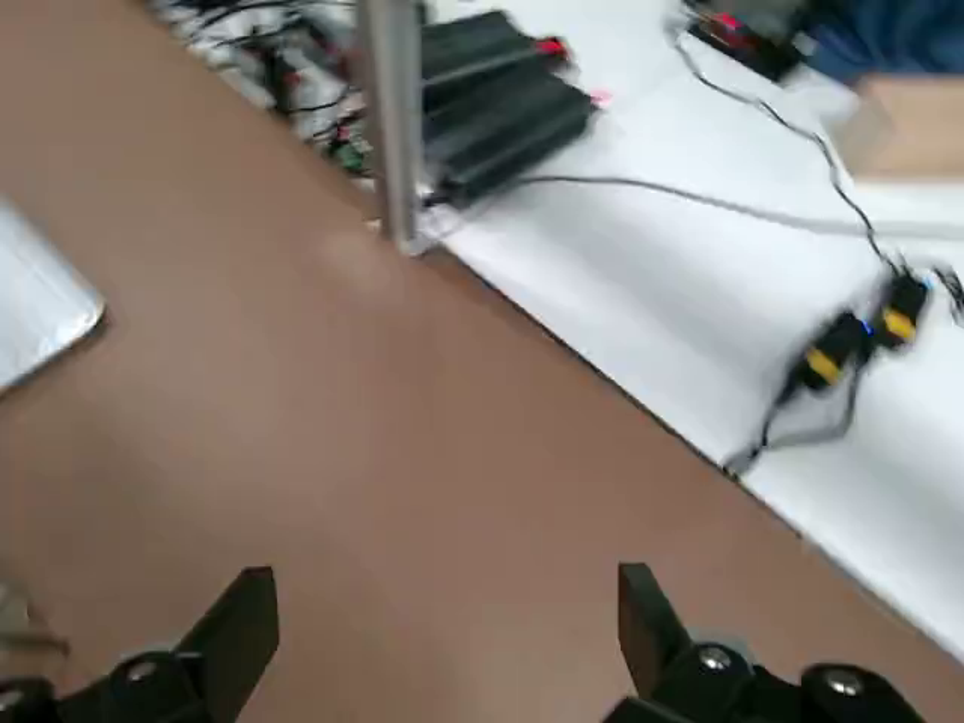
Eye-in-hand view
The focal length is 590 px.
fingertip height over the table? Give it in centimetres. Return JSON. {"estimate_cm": 38.6}
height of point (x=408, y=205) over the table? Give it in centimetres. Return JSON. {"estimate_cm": 6.3}
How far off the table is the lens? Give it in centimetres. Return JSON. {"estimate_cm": 54.8}
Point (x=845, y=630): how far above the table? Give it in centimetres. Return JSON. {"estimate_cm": 0.0}
